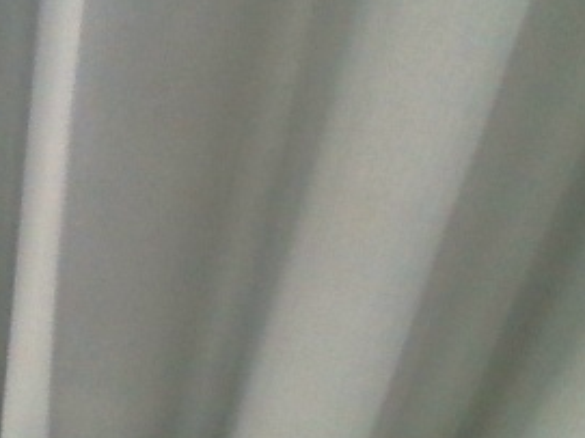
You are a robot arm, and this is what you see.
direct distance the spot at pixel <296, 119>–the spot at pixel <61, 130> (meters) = 0.125
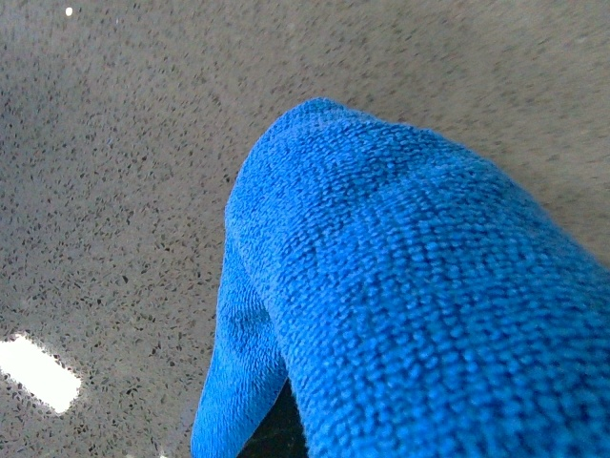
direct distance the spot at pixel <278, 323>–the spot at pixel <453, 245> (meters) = 0.033
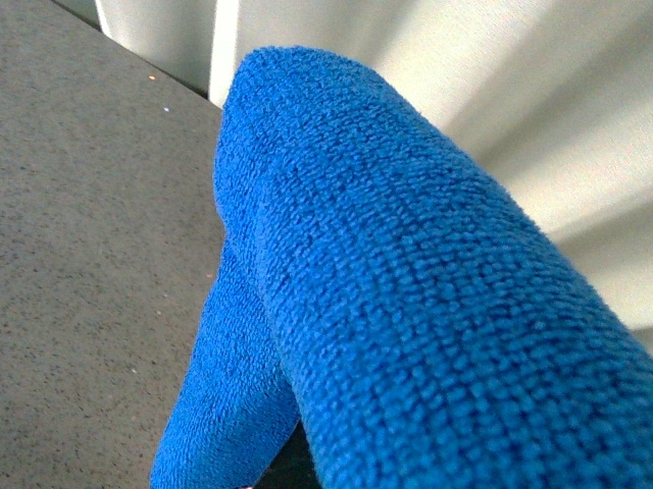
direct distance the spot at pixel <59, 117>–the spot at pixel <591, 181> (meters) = 0.510
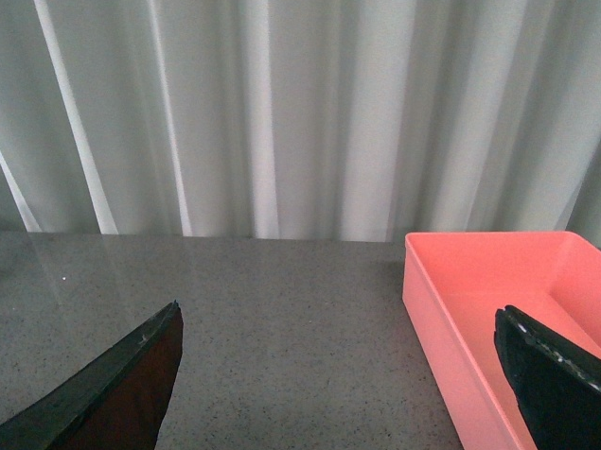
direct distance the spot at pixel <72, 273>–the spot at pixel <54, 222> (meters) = 0.180
